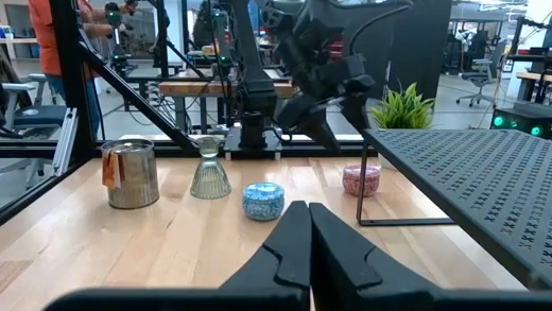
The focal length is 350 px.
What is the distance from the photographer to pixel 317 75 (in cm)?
53.7

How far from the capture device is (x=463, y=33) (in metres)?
4.337

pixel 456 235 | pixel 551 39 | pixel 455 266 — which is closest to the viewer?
pixel 455 266

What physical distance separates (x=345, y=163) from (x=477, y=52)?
4494mm

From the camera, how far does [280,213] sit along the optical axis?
20.10 inches

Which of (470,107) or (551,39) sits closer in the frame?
(551,39)

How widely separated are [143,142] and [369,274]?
0.722 m

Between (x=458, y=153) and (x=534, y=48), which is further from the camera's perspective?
(x=534, y=48)

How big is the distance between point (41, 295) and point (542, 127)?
397.0cm

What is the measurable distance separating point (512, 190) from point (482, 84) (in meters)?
4.811

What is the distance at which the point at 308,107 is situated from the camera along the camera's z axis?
51.9 cm

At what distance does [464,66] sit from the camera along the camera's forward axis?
174.26 inches

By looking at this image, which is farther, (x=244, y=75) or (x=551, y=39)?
(x=551, y=39)

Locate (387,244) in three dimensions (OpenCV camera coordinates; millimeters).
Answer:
(145, 116, 443)

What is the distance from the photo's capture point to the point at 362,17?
0.527m

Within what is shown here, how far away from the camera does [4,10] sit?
381.2 centimetres

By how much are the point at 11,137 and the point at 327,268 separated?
3.003ft

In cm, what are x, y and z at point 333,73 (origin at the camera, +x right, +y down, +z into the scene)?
(8.7, -12.3, 52.3)

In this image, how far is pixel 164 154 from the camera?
75.4cm

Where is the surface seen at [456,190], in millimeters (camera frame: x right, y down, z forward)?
(145, 28, 274)

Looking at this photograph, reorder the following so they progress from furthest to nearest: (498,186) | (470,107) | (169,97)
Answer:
(470,107) > (169,97) > (498,186)

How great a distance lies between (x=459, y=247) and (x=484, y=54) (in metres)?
4.755

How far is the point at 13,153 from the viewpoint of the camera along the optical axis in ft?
2.390
